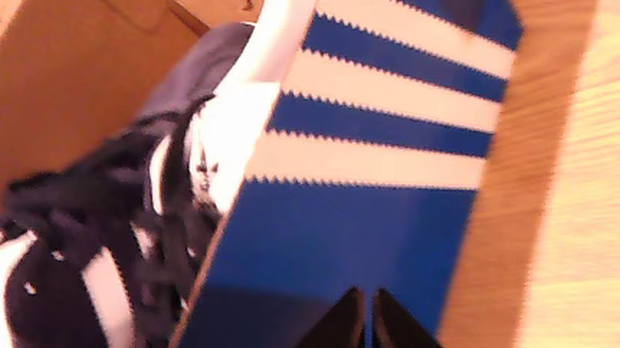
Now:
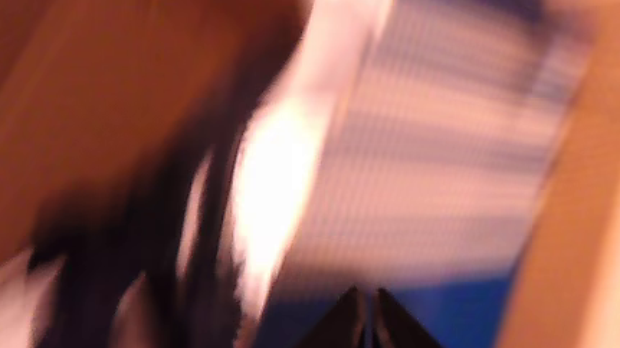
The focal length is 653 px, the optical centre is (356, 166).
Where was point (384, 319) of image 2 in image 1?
on the gripper
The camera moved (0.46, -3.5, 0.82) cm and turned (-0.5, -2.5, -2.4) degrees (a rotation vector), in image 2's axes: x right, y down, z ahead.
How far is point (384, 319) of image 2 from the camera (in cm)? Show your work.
In image 1: it moves with the camera, so can't triangulate
Depth by eye ≈ 11.3 cm
